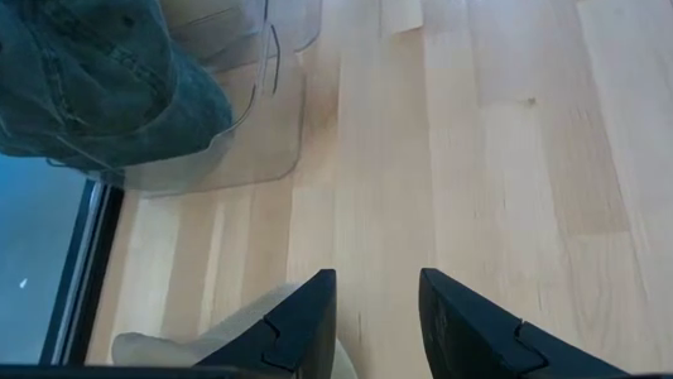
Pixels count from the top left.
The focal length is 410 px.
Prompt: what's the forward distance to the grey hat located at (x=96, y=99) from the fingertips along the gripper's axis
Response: About 278 mm

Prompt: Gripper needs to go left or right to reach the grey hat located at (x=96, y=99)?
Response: Left

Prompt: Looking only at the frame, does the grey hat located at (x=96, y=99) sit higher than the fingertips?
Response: Yes

